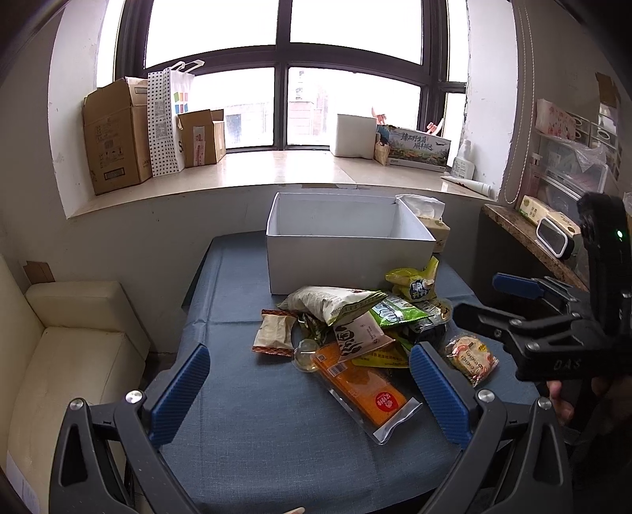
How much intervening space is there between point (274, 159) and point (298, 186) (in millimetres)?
333

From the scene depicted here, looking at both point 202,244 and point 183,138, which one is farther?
point 183,138

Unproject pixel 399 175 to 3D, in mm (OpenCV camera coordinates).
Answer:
(289, -323, 716)

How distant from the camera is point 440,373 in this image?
0.082 metres

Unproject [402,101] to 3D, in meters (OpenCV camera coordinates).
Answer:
(0.451, -0.856, 0.922)

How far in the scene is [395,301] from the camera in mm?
350

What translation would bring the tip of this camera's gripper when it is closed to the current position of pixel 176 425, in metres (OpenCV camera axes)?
(-0.051, 0.022, -0.063)

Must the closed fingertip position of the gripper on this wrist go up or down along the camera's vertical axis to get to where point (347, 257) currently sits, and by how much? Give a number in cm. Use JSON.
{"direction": "up", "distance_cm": 6.3}

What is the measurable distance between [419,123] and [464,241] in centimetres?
69.4

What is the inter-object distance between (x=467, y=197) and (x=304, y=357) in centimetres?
69.9

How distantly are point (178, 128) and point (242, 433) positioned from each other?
90.7 cm

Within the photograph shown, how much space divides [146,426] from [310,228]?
0.553 m

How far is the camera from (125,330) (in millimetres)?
645

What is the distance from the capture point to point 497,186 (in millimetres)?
635

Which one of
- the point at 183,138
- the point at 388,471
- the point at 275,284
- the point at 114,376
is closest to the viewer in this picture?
the point at 388,471

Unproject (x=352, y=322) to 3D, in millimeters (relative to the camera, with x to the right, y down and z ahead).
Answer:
(56, 65, 322)

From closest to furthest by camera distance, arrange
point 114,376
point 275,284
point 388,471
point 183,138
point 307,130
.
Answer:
1. point 388,471
2. point 275,284
3. point 114,376
4. point 183,138
5. point 307,130

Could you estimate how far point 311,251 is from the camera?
38.7 cm

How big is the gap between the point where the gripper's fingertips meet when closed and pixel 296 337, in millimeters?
241

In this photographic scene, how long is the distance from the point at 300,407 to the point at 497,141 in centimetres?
97.8

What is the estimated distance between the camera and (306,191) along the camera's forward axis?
0.575 metres

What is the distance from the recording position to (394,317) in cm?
30.4

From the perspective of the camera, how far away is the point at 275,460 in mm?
214

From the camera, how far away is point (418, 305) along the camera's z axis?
1.240 ft

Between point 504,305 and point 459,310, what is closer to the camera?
point 459,310

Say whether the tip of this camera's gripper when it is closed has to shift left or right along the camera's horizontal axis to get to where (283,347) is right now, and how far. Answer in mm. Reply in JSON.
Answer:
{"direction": "left", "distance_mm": 39}

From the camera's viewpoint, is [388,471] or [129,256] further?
[129,256]
